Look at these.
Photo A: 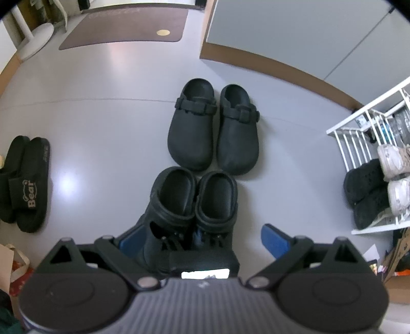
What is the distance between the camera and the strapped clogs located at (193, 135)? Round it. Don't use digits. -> seventeen inches
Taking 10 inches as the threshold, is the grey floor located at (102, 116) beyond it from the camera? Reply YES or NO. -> YES
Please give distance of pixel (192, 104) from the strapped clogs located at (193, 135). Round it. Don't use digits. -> three inches
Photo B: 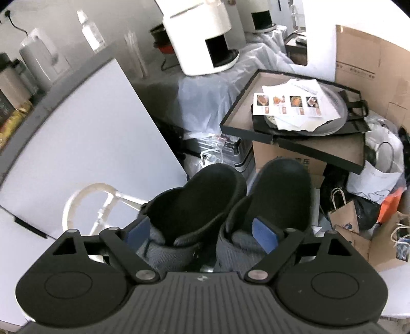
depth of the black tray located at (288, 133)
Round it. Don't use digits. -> seventeen inches
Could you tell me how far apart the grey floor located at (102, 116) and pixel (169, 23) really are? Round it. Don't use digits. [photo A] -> twenty-two inches
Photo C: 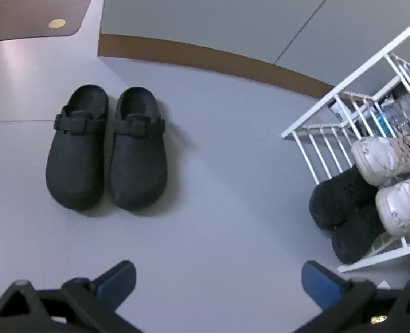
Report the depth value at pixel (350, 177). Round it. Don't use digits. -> twenty-three inches
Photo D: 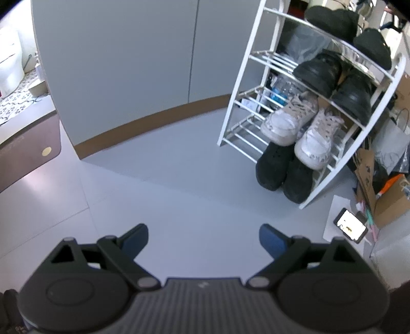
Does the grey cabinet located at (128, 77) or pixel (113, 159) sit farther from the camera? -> pixel (113, 159)
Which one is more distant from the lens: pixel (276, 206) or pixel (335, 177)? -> pixel (335, 177)
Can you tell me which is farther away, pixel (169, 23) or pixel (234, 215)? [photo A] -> pixel (169, 23)
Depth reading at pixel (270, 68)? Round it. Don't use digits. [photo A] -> twenty-three inches
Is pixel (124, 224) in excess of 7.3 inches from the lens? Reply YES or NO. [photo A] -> YES
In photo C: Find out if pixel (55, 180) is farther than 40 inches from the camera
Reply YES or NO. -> NO
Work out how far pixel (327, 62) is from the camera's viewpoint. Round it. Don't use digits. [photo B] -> twenty-one inches
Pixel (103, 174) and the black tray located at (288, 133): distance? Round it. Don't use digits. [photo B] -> nineteen inches
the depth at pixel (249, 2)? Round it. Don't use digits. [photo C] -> twenty-one inches
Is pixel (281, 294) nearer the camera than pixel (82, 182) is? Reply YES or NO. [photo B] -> YES
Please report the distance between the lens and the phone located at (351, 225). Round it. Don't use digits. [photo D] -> twenty-one inches
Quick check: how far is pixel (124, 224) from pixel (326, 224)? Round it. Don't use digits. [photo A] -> twenty-four inches
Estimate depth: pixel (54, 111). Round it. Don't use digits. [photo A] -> seventeen inches
